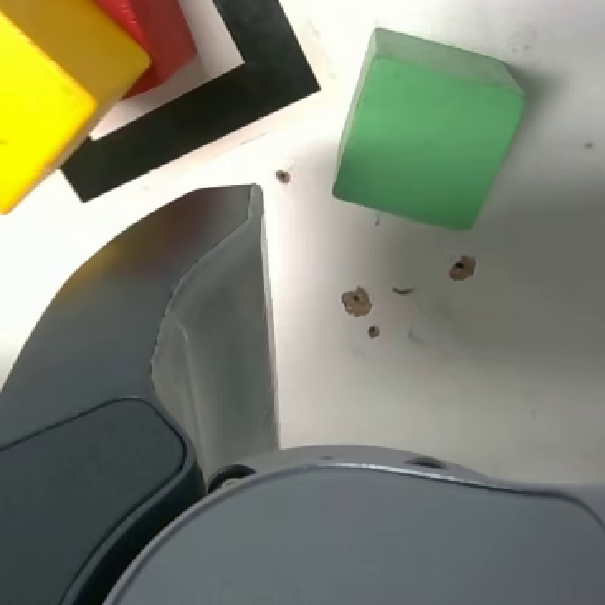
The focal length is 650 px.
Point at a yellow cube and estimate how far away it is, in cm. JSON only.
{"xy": [5, 65], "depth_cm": 13.1}
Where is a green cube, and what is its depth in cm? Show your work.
Pixel: (435, 111)
Edges: (350, 109), (504, 154)
Span in the image = sqrt((504 - 350)^2 + (154 - 109)^2) = 160 px
True span ≈ 4.1 cm
Distance from the camera = focal length * true span / span in the image = 650 * 4.1 / 160 = 16.7 cm
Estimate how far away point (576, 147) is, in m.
0.200
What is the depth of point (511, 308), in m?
0.230
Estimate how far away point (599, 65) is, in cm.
18.8
